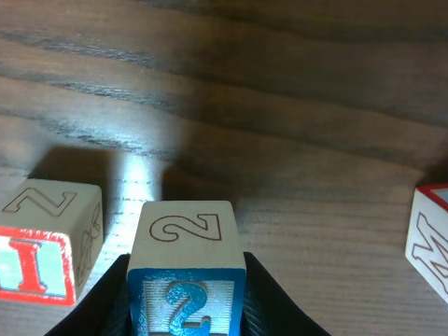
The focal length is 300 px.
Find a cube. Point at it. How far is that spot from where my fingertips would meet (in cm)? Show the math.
Where the fingertips would meet: pixel (180, 277), depth ≈ 9.5 cm
Cube: pixel (187, 266), depth ≈ 7.3 cm
Ahead = object depth − fingertip depth = 7.3 − 9.5 = -2.2 cm
Right of the fingertips ≈ 0.2 cm
Down from the fingertips ≈ -1.1 cm
Straight-line distance = √(ahead² + right² + down²) = √((-2.2)² + 0.2² + (-1.1)²) = 2.5 cm
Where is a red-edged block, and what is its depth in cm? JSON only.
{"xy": [443, 244], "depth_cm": 9.3}
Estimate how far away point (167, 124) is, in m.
0.103
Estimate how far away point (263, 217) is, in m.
0.115
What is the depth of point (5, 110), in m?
0.104
